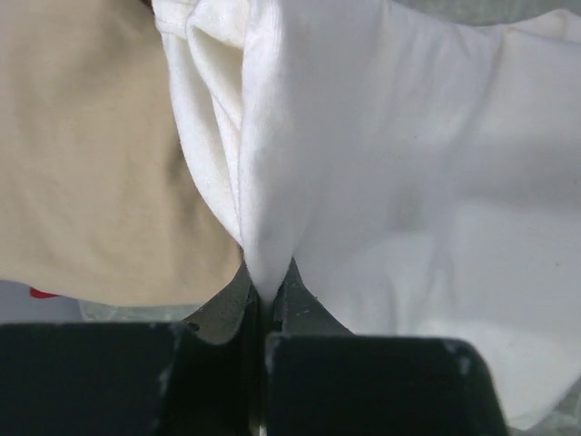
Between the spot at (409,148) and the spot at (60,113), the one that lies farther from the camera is the spot at (60,113).
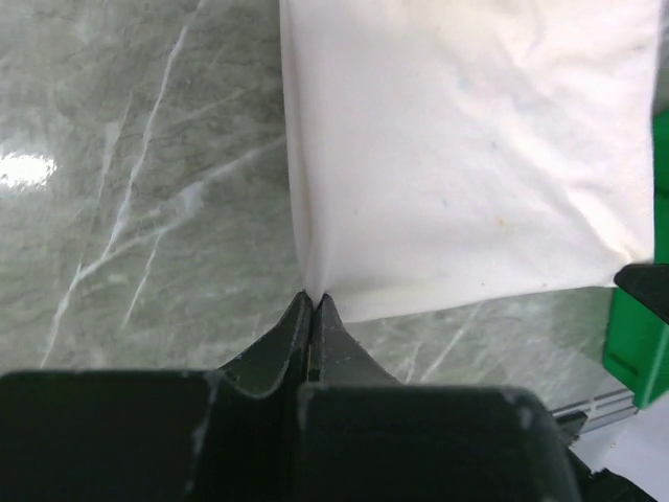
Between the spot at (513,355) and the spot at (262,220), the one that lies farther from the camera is the spot at (513,355).
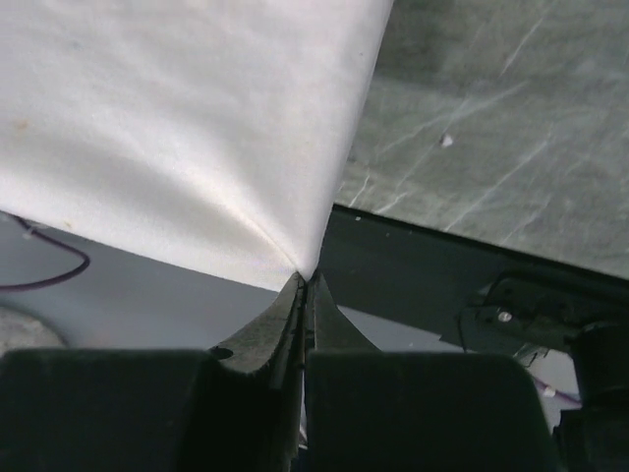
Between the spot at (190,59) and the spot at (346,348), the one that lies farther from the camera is the spot at (190,59).
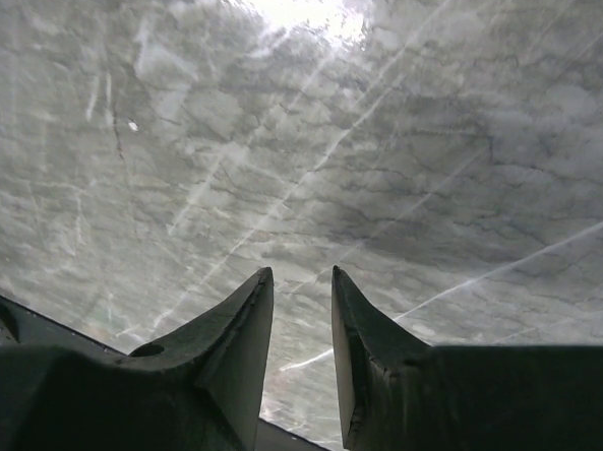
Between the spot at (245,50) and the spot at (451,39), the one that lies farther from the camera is the spot at (245,50).
